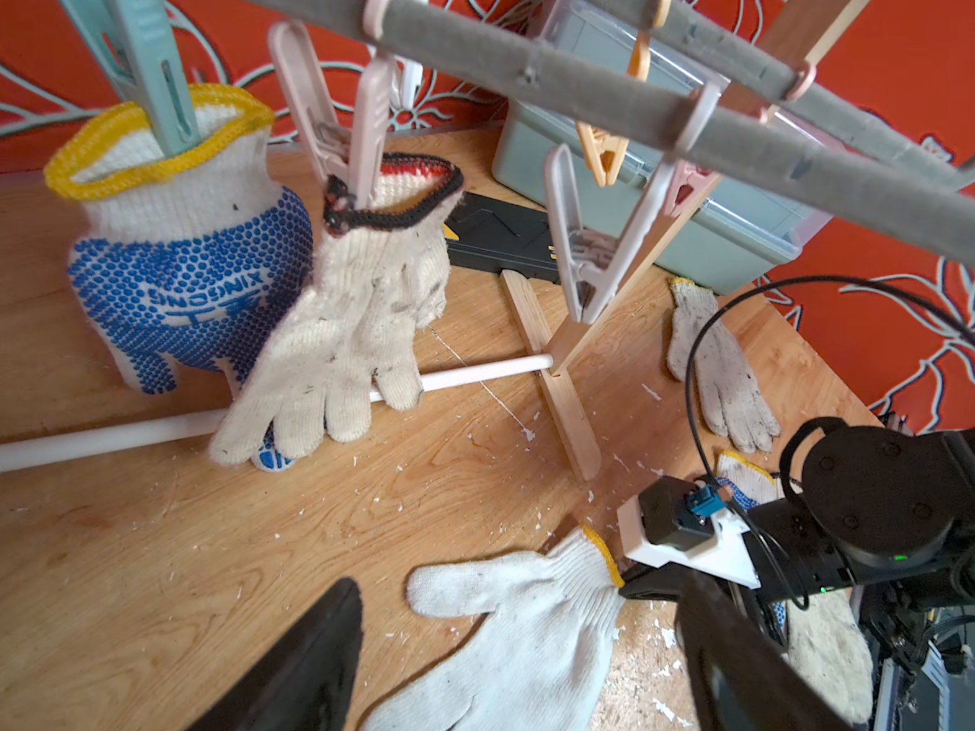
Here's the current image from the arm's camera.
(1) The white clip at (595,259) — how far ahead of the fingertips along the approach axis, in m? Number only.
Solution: 0.069
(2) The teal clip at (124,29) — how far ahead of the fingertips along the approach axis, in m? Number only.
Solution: 0.090
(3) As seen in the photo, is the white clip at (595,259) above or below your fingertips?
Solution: above
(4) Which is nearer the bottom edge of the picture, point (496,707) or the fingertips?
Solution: point (496,707)
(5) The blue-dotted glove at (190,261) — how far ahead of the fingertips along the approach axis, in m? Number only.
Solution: 0.130
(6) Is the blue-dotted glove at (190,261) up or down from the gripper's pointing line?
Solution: up
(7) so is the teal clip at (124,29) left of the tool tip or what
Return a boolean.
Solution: true
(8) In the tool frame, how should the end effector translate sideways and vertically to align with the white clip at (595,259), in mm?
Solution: 25 to the right / 55 up
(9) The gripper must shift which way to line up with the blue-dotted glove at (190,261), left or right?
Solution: left
